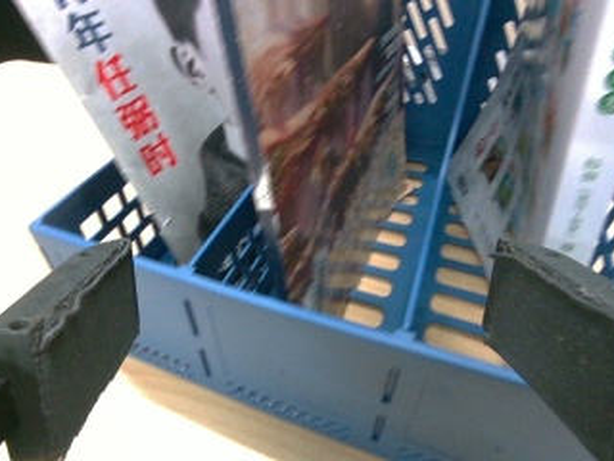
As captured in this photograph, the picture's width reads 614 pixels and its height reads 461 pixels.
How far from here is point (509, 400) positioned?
130 millimetres

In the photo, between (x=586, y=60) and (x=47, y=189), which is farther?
(x=47, y=189)

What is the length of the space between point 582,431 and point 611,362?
1.4 centimetres

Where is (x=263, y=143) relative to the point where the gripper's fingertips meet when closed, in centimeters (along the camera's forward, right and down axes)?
(1.1, -1.3, -3.3)

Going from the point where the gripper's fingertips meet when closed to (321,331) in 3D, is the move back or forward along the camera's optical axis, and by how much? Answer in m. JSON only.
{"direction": "forward", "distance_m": 0.029}

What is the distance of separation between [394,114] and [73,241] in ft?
0.683

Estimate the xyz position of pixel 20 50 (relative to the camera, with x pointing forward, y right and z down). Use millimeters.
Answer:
(1400, -1023, -641)

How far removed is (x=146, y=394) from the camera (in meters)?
0.213

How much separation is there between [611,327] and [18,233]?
36.1 centimetres

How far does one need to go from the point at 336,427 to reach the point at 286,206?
106 millimetres

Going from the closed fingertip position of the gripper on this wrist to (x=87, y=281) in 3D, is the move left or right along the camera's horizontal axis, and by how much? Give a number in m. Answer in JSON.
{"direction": "left", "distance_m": 0.040}

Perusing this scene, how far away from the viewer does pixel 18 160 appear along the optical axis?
0.385 metres

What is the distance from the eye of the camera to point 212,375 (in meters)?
0.201

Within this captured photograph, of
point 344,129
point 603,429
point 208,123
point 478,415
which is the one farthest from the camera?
point 208,123

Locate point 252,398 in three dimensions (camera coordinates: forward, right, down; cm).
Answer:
(20.1, -2.7, 8.2)

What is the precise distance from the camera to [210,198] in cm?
22.0

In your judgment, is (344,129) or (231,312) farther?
(344,129)

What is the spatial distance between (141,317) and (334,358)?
9.7cm

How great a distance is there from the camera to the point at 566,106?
13.8 centimetres

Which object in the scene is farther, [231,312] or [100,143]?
[100,143]

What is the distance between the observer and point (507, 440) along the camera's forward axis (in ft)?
0.478

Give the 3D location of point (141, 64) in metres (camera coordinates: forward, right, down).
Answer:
(0.188, -0.077, -0.078)

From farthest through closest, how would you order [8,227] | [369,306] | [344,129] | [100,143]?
[100,143]
[8,227]
[369,306]
[344,129]

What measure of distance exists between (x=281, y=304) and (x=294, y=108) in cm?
6.7

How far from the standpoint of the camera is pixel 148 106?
19.2cm

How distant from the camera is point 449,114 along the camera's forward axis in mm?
340

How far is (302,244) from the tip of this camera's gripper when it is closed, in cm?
5.4
